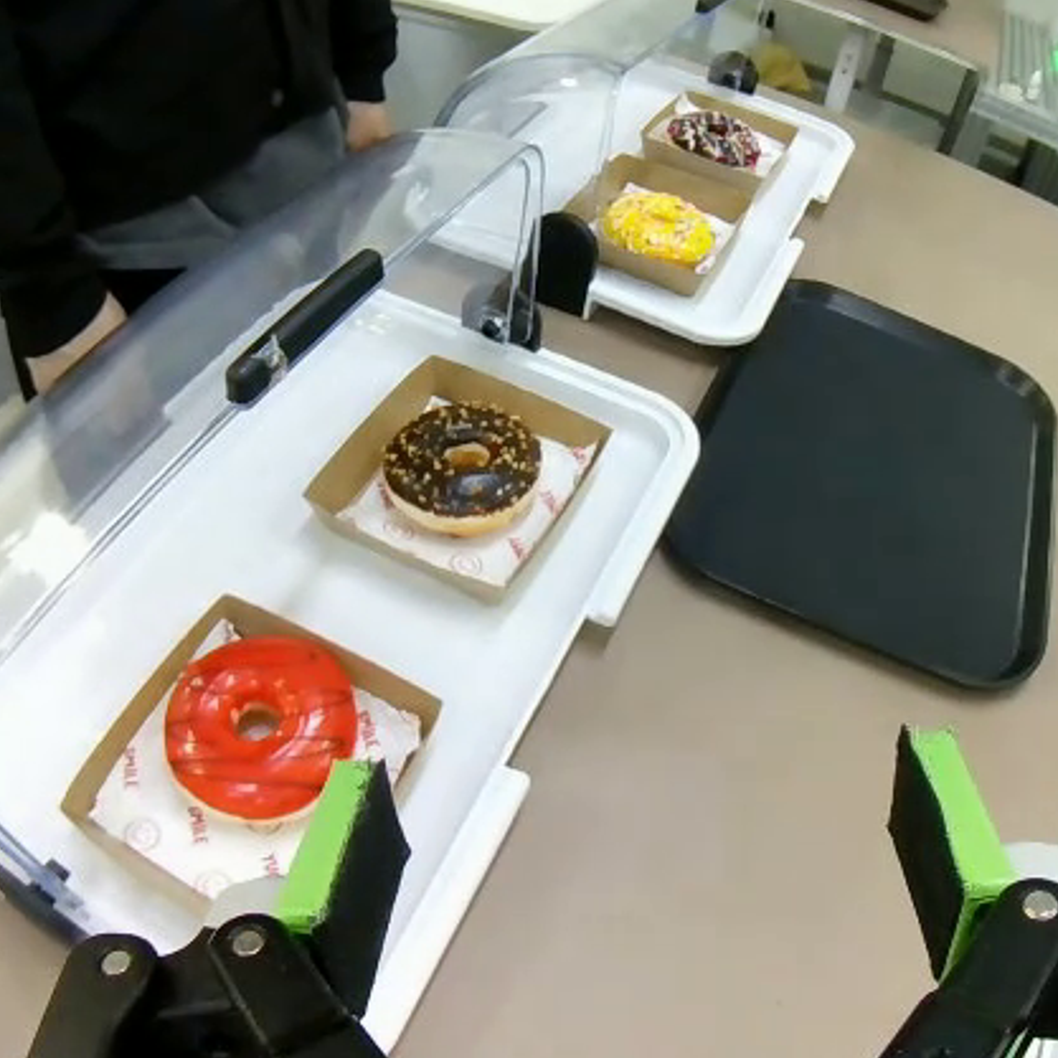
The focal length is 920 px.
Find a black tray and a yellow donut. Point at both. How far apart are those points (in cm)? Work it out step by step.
Black tray: pixel (874, 488), depth: about 61.7 cm
Yellow donut: pixel (653, 224), depth: about 72.7 cm
Offset in the image plane: about 25.9 cm
Depth offset = 72.7 - 61.7 = 11.0 cm
Total distance = sqrt(offset in the image plane^2 + depth offset^2) = sqrt(25.9^2 + 11.0^2) = 28.1 cm
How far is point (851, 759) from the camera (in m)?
0.476
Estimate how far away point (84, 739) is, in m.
0.410
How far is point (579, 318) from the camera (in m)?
0.690
